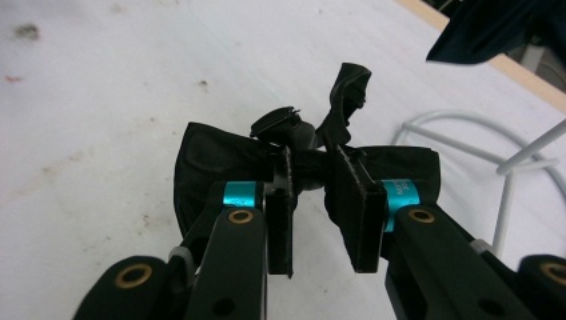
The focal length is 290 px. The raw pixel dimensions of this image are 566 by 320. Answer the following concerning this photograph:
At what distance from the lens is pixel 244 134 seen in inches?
8.30

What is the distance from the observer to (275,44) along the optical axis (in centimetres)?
26.7

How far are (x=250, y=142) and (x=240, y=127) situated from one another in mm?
122

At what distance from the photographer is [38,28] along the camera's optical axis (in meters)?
0.24

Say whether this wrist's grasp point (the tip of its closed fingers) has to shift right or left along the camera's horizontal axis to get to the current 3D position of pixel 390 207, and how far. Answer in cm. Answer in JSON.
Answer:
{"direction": "right", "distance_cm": 1.9}

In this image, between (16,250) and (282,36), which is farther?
(282,36)

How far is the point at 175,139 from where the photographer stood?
202mm

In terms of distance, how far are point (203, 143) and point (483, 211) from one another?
20.1 centimetres

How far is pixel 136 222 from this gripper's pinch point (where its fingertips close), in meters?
0.12

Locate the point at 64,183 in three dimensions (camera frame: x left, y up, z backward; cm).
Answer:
(13.5, -1.5, -17.7)

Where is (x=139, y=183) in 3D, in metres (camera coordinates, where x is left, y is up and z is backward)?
(0.091, -0.015, -0.183)

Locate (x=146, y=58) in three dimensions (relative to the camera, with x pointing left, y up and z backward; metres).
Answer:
(0.114, 0.085, -0.241)

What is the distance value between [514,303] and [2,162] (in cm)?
25.2

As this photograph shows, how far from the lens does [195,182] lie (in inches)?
3.45

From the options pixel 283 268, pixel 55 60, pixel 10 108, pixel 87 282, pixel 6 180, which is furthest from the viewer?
pixel 55 60

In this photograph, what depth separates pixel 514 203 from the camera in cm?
20.6

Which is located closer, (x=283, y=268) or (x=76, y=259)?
(x=283, y=268)

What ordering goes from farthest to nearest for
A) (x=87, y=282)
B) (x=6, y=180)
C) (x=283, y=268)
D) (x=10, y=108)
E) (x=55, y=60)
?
1. (x=55, y=60)
2. (x=10, y=108)
3. (x=6, y=180)
4. (x=87, y=282)
5. (x=283, y=268)

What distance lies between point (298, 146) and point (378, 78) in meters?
0.18

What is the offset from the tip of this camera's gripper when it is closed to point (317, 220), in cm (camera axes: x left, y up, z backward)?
(-1.2, -3.2, -7.1)

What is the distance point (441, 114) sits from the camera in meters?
0.24

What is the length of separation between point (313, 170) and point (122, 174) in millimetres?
142

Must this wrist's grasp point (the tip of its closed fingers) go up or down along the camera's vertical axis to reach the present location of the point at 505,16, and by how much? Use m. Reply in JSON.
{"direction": "up", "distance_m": 0.050}

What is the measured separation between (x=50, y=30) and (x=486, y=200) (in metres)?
0.37

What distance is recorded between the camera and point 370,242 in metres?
0.08

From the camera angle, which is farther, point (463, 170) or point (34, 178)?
point (463, 170)

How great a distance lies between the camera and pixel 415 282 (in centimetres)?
6.1
